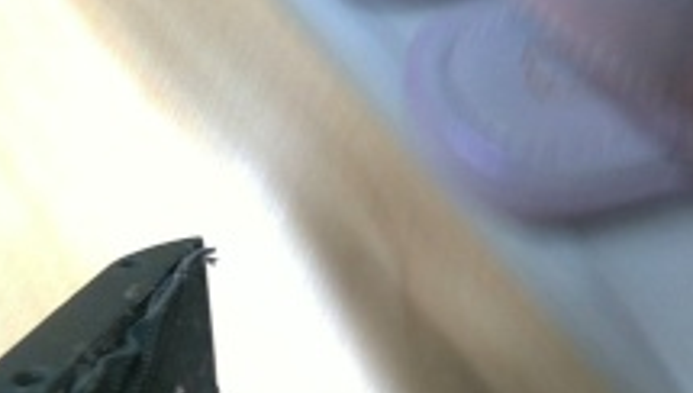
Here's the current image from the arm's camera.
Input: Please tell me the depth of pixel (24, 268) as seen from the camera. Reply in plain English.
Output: Pixel (24, 268) is at a depth of 5.8 inches.
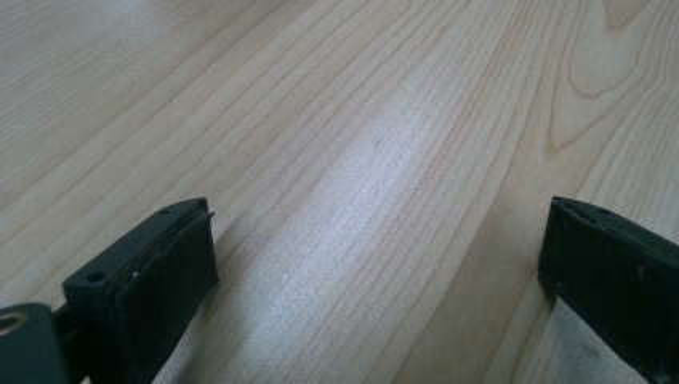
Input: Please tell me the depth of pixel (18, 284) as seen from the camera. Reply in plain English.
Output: Pixel (18, 284) is at a depth of 3.9 inches.
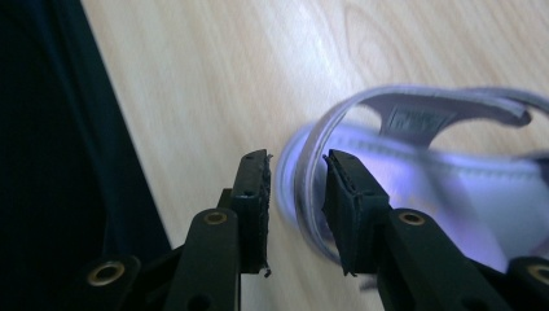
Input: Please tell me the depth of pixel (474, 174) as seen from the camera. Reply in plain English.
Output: Pixel (474, 174) is at a depth of 4.3 inches.
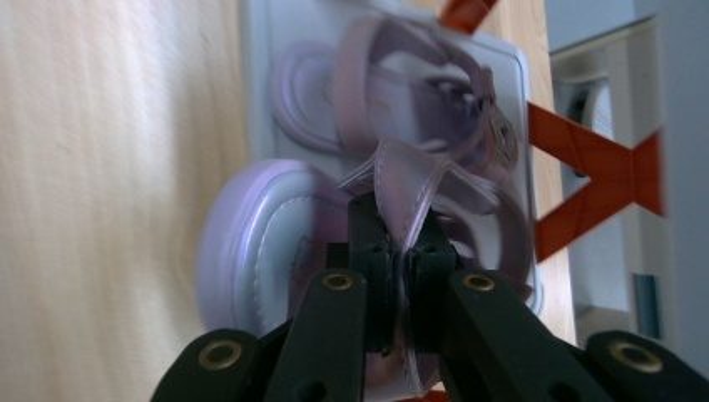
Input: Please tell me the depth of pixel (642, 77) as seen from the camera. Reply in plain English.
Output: Pixel (642, 77) is at a depth of 37.0 inches.
